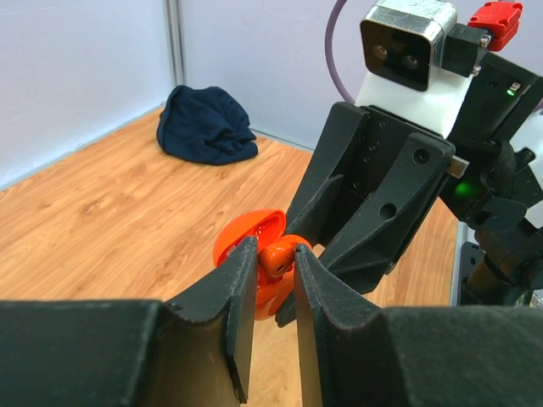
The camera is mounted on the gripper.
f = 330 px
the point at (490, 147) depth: 245 mm.
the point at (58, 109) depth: 614 mm.
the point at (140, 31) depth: 719 mm.
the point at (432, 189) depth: 179 mm.
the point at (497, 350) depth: 31 mm.
